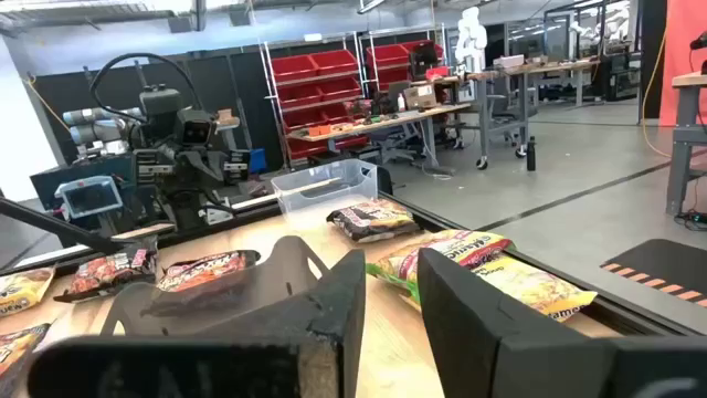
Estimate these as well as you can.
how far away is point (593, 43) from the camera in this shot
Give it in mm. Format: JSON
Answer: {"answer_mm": 5345}
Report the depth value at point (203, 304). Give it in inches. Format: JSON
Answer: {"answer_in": 16.5}
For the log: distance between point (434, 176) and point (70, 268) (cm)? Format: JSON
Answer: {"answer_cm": 356.0}
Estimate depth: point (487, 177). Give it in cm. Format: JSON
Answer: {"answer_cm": 353.6}
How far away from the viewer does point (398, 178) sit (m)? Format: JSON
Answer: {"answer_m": 4.061}
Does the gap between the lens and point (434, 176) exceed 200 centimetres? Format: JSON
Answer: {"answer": true}
